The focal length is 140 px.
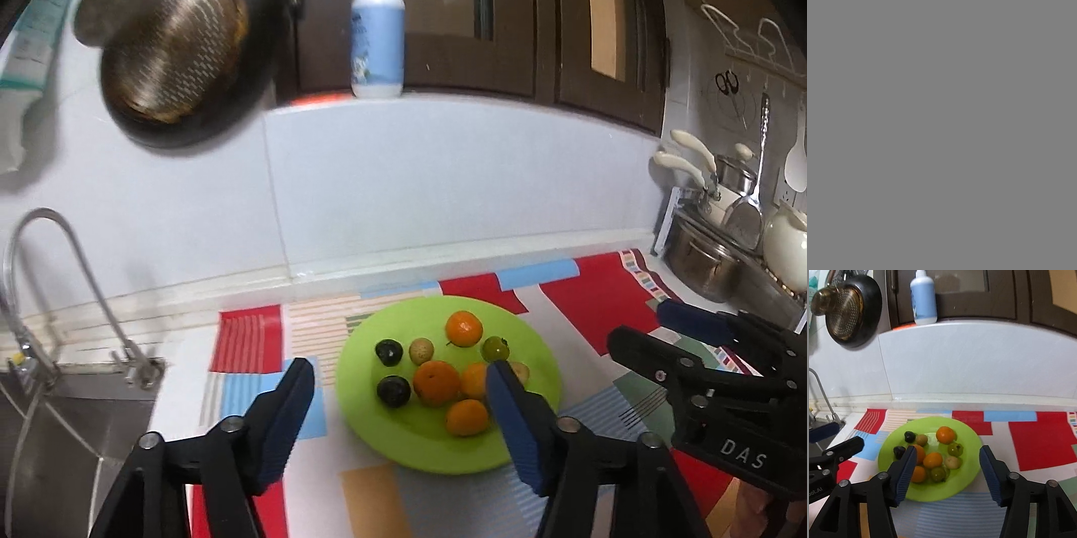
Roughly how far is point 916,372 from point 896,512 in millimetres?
326

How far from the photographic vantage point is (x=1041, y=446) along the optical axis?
260 millimetres

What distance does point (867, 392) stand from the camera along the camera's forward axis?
0.427 metres

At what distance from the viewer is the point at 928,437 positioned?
1.057 ft

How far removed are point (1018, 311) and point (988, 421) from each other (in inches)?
12.57

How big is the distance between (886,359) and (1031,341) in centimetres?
37.9

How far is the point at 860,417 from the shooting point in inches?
16.98

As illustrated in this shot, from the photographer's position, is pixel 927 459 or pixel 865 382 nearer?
pixel 927 459

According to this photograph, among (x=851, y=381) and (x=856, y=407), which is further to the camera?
(x=856, y=407)

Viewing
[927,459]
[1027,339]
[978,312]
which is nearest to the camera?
[927,459]

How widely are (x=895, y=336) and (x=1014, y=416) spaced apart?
37.4 cm

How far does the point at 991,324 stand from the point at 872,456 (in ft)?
1.345

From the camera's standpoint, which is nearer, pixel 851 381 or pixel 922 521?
pixel 922 521

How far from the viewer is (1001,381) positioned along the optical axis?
339 mm

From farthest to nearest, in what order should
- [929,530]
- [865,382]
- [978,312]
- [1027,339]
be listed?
[865,382]
[978,312]
[1027,339]
[929,530]

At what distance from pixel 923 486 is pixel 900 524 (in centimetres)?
8.3

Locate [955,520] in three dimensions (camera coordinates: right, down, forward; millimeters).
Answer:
(17, 181, 164)

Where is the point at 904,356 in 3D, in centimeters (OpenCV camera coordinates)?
(-10.0, -12.5, 34.2)

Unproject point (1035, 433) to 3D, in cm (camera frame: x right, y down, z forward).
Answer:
(23.4, 7.3, 29.4)

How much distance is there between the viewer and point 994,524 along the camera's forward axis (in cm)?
14.7

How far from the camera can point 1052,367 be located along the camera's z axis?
0.934 feet

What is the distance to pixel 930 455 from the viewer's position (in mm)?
246

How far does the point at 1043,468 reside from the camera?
0.213 metres
